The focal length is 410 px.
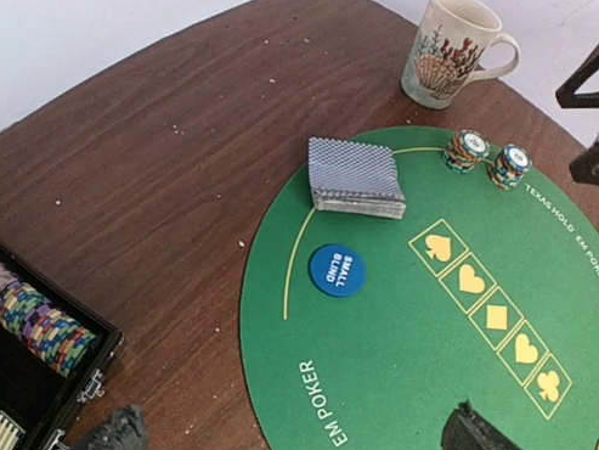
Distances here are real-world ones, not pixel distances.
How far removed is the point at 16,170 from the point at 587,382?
62.7 cm

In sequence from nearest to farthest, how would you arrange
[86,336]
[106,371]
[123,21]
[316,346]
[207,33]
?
1. [86,336]
2. [106,371]
3. [316,346]
4. [123,21]
5. [207,33]

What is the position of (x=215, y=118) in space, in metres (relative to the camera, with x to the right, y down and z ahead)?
(-0.090, -0.114, 0.423)

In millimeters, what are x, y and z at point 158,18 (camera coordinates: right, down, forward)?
(-181, -266, 461)

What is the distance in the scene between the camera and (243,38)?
20.12 inches

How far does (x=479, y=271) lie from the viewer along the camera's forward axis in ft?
1.247

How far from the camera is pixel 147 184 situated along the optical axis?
0.364 m

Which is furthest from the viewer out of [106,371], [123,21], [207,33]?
[207,33]

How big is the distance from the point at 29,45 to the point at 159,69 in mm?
161

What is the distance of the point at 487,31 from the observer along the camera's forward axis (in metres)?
0.389

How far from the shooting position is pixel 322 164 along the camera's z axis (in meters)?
0.381

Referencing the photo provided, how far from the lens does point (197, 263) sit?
333 mm

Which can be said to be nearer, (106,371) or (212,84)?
(106,371)

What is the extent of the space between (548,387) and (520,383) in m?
0.037

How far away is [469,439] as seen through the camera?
0.078 metres

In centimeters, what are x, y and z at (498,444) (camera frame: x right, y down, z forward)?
(4.2, 4.6, 7.0)

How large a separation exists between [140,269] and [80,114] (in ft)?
0.671

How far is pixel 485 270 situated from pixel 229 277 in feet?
0.821

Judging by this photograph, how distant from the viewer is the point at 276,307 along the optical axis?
32.5cm

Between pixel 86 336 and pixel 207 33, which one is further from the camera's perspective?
pixel 207 33

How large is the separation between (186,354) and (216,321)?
36 mm

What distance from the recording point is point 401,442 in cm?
28.2
